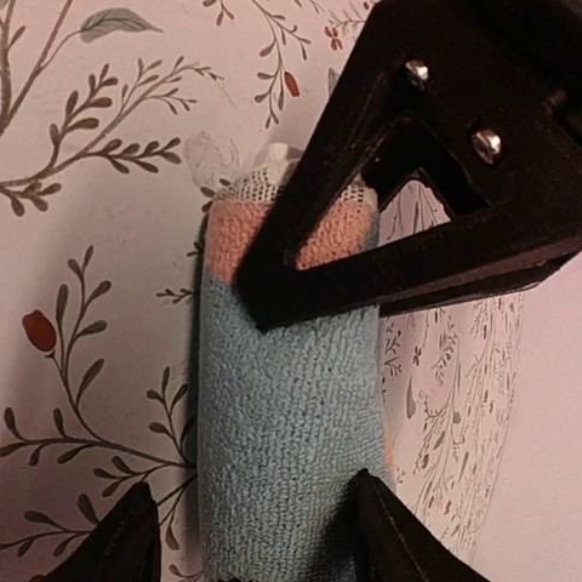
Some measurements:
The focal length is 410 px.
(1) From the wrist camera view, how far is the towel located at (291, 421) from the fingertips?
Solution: 23 mm
